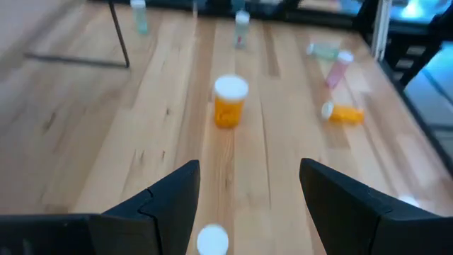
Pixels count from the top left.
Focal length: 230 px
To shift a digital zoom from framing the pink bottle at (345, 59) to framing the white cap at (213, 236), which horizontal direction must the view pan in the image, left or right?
left

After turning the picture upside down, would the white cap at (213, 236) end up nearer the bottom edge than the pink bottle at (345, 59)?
no

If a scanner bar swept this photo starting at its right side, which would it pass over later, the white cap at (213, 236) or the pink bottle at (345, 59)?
the white cap

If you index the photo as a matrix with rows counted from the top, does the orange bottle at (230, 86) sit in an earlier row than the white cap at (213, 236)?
yes

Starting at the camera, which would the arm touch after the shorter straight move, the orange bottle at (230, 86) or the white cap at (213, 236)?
the white cap

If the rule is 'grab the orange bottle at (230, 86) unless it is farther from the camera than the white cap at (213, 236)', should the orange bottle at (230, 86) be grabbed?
no

